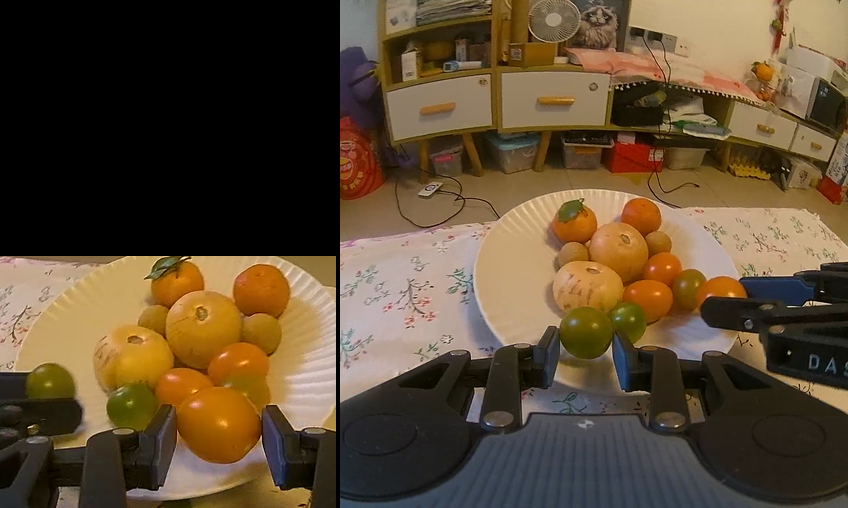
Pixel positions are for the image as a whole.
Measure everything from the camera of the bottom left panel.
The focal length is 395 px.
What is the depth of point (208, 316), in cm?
24.2
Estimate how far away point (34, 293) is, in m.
0.36
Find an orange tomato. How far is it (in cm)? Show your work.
Pixel: (219, 425)
Edge pixels: (196, 393), (244, 456)
Size in the image = √((244 - 196)² + (456 - 393)²) = 79 px
True size ≈ 3.1 cm
Depth = focal length · true size / size in the image = 395 · 3.1 / 79 = 15.5 cm
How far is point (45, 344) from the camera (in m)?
0.25
